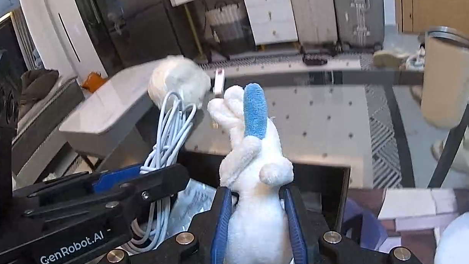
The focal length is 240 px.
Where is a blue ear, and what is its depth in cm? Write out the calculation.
Position in the image: (256, 107)
Opposite edges: (244, 112), (266, 111)
Size in pixels = sqrt((266 - 244)^2 + (112 - 111)^2) = 22 px
Actual size ≈ 1.2 cm
Depth = focal length * actual size / size in pixels = 240 * 1.2 / 22 = 13.1 cm
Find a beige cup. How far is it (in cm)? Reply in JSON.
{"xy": [444, 78], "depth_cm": 21.0}
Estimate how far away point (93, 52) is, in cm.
221.4
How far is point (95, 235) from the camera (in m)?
0.069
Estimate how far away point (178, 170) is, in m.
0.147
